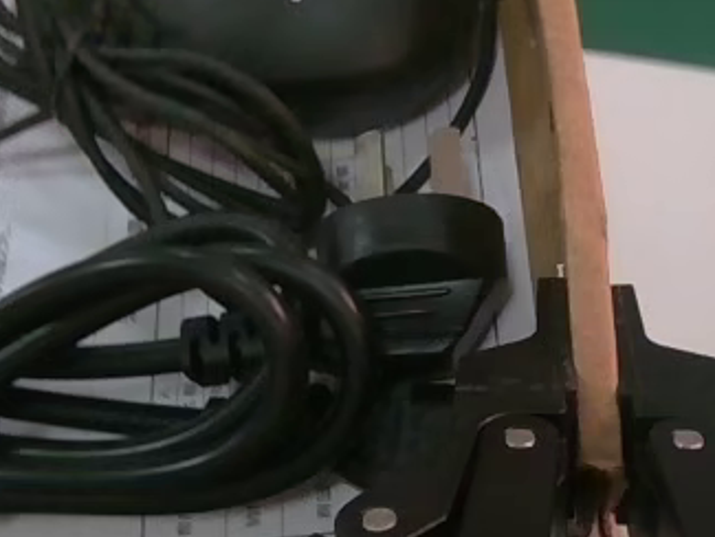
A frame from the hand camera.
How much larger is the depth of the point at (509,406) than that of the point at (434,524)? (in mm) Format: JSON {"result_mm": 21}
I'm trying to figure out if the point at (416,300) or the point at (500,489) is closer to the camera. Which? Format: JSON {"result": "point at (500,489)"}
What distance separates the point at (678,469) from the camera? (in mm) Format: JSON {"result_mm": 102}
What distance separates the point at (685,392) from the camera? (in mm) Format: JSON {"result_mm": 118}
